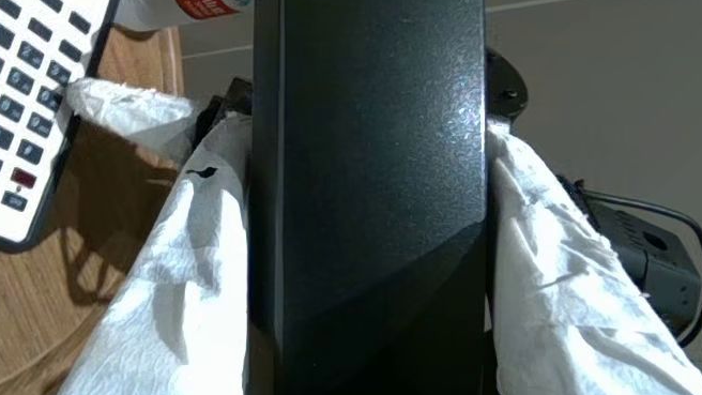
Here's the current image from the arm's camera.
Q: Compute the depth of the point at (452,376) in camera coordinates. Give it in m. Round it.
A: around 0.10 m
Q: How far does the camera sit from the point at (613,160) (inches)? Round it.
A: around 38 in
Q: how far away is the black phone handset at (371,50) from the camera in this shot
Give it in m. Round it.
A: around 0.09 m
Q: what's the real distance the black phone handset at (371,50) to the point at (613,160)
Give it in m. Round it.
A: around 0.93 m
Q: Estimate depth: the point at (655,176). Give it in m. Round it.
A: around 0.93 m
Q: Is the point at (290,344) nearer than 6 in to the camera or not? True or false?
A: true
